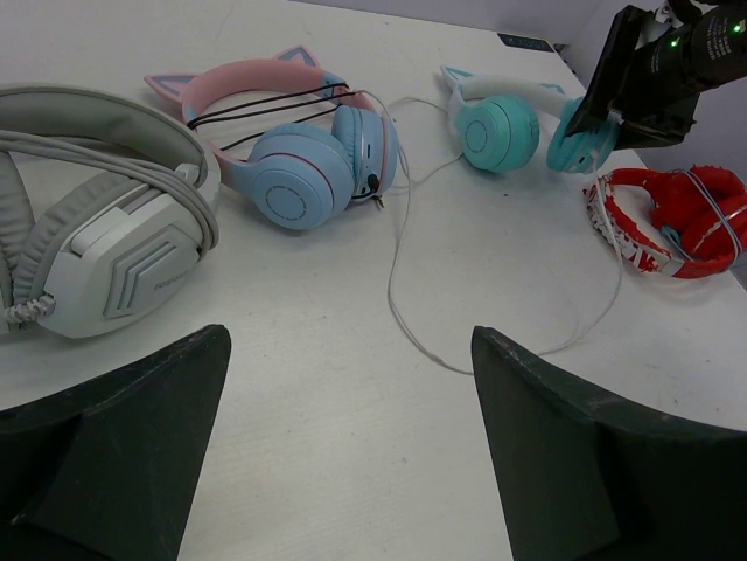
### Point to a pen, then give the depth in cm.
I'd need a view that shows the pen, and this one doesn't.

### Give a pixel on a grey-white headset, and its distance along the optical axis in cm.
column 105, row 234, 23.3 cm

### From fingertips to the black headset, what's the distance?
I'd need a view that shows the black headset, and this one doesn't.

